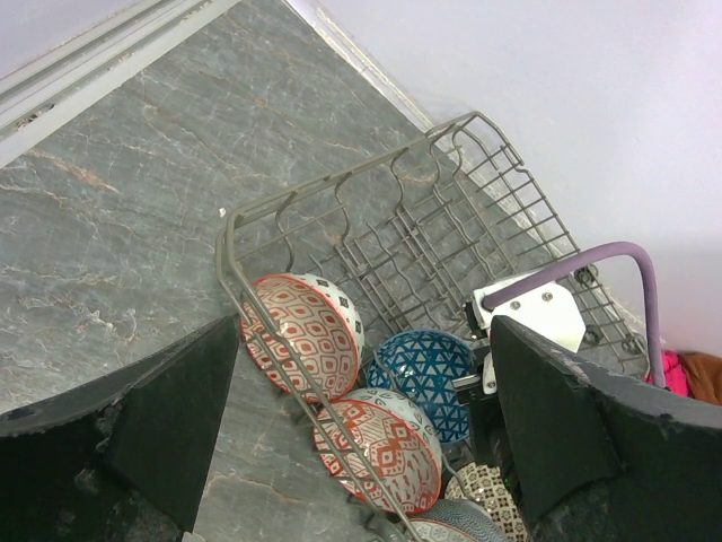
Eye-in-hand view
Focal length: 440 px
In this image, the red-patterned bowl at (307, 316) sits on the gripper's left.
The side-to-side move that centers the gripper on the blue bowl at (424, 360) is six centimetres to the right.
